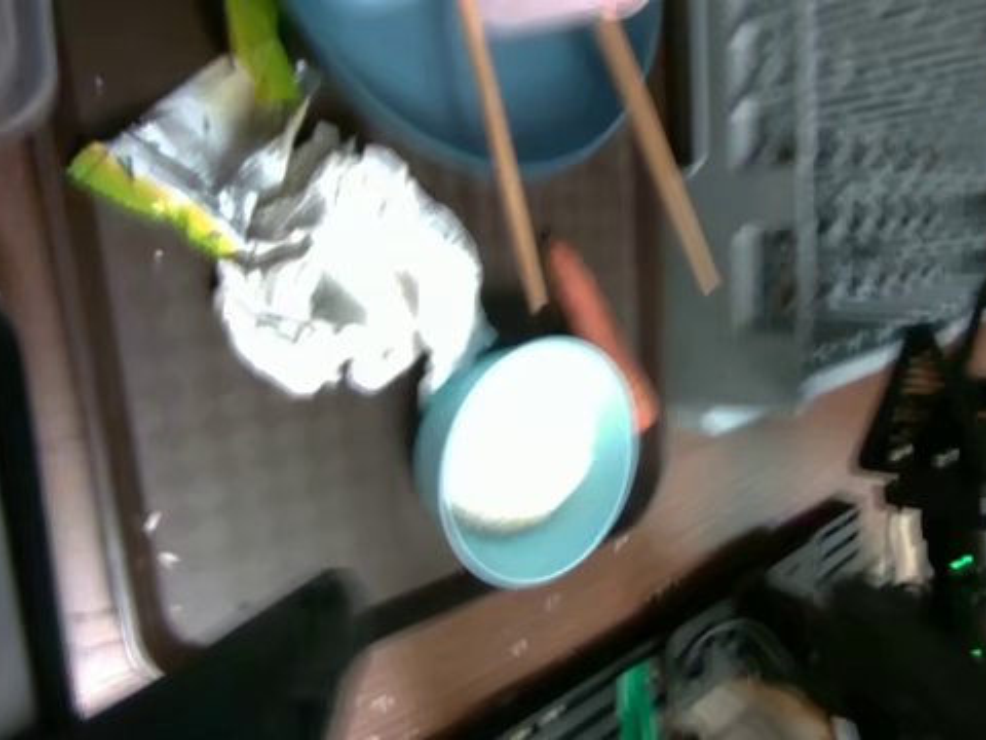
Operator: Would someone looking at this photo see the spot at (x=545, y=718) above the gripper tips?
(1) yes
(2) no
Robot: (2)
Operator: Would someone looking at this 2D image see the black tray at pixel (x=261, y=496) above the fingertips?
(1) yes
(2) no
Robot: (1)
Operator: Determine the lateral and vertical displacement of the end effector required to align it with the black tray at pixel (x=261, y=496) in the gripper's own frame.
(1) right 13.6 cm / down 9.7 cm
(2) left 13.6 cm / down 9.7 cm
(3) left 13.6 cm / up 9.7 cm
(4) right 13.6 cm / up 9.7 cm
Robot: (2)
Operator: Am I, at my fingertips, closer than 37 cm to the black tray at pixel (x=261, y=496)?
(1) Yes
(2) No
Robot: (1)
